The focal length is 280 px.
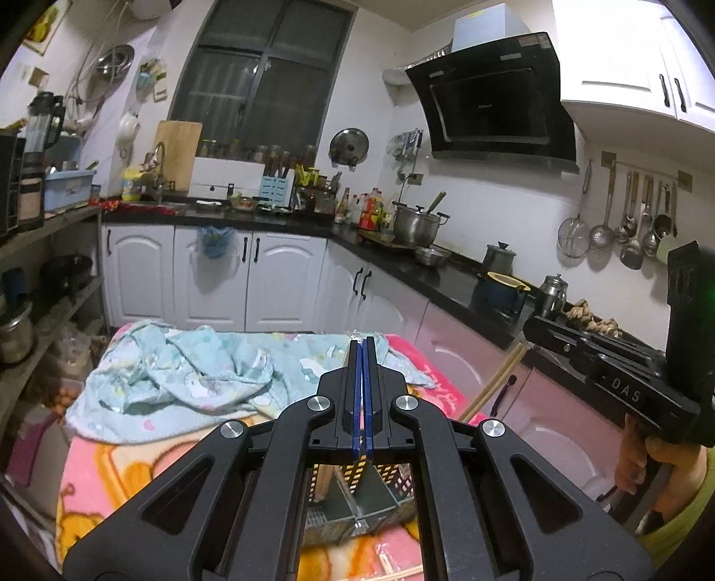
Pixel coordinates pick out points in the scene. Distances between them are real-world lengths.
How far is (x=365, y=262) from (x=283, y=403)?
2.621ft

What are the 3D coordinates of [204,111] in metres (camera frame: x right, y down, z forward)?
(-1.093, -1.238, 1.464)

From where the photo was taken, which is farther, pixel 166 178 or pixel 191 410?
pixel 166 178

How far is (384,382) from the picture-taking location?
0.091m

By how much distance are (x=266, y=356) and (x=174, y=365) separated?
186mm

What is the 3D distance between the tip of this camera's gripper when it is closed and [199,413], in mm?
388

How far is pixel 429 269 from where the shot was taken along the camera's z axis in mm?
1010

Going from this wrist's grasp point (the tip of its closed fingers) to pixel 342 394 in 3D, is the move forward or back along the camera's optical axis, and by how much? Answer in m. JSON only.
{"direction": "back", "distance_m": 0.046}

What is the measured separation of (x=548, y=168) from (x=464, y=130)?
0.469 metres

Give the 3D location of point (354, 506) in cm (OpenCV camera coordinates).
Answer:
(-0.3, 22.2, 21.0)

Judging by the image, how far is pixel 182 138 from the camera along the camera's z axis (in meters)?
1.316

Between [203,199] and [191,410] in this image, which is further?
[203,199]

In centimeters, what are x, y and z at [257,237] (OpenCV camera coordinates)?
(-50.0, -23.4, 130.7)

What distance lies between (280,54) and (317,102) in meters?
0.527

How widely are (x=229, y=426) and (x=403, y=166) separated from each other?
1965 millimetres

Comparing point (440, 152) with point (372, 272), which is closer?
point (372, 272)

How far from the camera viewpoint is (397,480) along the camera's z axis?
0.304 meters

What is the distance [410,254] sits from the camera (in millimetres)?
1135

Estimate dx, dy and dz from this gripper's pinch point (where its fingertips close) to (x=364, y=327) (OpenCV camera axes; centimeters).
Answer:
(3.2, 14.3, 101.0)

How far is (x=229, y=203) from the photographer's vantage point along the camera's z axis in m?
1.579

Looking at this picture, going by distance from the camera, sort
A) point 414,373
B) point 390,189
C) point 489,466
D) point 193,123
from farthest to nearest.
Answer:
point 390,189, point 193,123, point 414,373, point 489,466

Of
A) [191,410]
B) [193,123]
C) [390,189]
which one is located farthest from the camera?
[390,189]

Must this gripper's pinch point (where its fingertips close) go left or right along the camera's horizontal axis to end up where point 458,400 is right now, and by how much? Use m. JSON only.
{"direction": "right", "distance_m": 0.232}

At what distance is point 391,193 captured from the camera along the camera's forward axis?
1896mm

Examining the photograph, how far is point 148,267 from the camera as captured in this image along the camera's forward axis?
1075 mm

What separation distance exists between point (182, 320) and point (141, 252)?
43.0cm

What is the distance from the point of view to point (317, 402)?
0.077m
